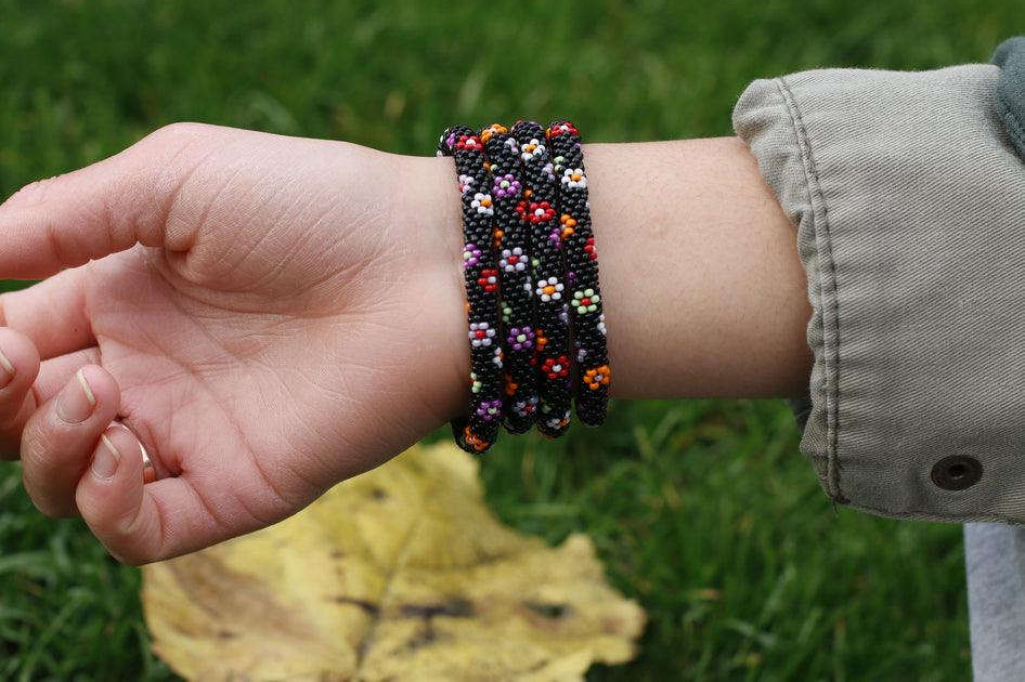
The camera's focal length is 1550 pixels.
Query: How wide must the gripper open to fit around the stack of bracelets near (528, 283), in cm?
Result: 2.7 centimeters
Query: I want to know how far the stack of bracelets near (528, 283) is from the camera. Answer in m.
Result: 0.318 meters
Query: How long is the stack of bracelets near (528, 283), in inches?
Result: 2.5 inches
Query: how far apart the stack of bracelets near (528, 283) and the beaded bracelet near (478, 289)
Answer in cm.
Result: 1.0 centimeters
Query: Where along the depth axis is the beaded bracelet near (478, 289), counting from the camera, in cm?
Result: 31.8 centimeters
